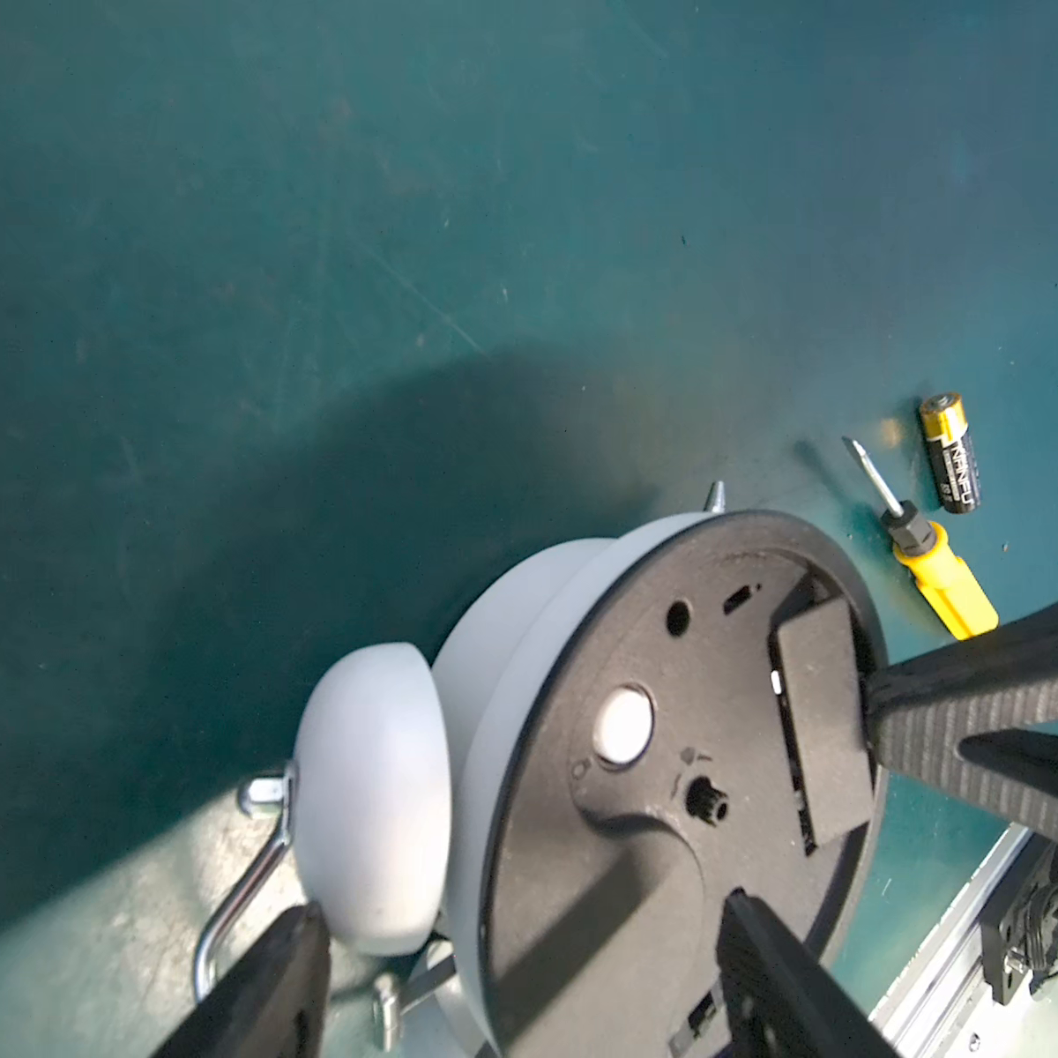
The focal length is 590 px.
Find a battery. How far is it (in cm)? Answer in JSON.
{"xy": [950, 453], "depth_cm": 23.6}
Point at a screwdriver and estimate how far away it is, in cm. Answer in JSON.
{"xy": [944, 578], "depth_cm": 23.8}
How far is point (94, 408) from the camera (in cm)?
9.7
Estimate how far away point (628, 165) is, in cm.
14.8
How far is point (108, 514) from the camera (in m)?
0.100
